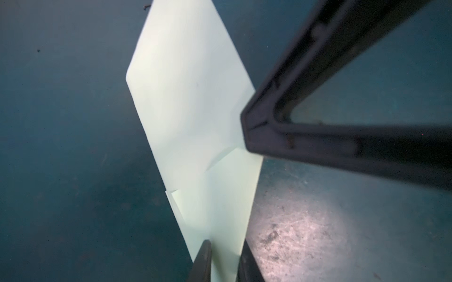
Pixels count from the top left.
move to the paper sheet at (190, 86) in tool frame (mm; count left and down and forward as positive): 26, -71, 80
